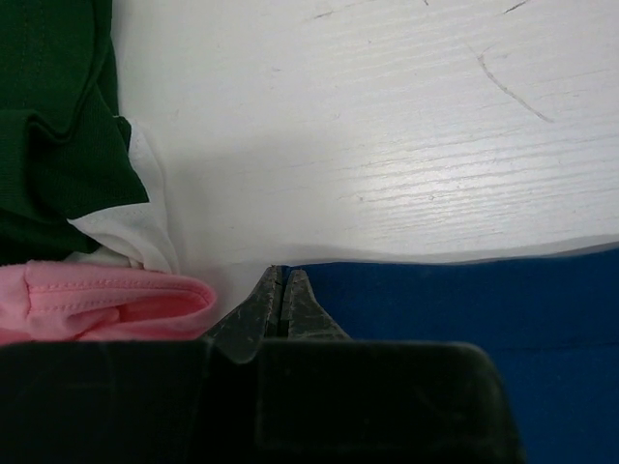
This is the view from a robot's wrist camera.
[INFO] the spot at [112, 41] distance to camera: 16.1 cm.
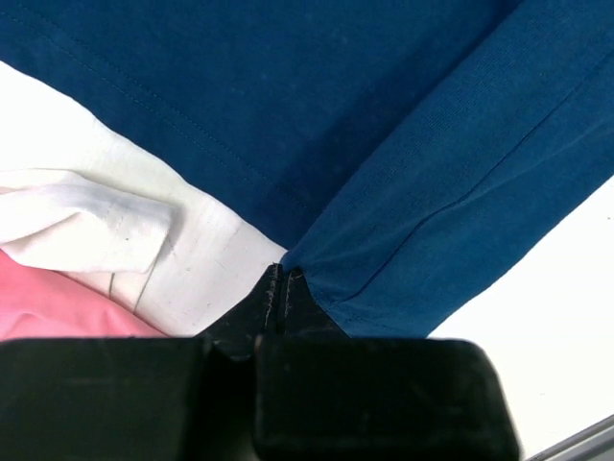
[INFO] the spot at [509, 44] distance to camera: 13.4 cm.
